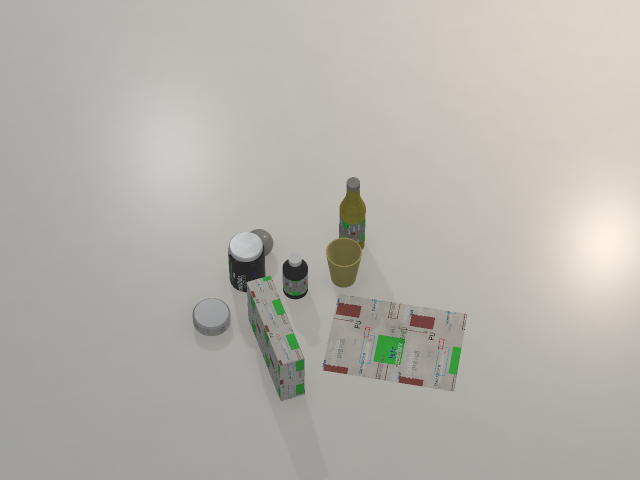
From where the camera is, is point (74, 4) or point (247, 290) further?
point (74, 4)

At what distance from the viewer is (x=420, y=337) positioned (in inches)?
170.07

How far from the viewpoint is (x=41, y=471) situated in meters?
4.115

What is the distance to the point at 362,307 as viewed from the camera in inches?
171.95

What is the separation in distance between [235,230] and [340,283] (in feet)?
0.968

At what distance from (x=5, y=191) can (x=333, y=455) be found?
1058mm

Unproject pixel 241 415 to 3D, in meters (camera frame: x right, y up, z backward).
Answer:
(-0.172, -0.384, -4.198)

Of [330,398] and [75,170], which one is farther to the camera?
[75,170]

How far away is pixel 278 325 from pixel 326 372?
18.3 cm

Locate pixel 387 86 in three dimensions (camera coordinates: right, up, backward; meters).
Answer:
(0.167, 0.380, -4.760)

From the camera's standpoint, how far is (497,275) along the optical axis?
4421 millimetres

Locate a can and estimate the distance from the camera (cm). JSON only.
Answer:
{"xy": [211, 317], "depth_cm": 430.9}

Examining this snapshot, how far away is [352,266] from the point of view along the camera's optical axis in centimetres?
432.1

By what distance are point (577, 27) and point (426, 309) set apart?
959mm

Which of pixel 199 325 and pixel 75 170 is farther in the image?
pixel 75 170

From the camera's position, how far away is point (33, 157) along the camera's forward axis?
4625 millimetres

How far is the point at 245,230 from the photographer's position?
4496 mm

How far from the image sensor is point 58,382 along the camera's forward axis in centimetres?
424.8
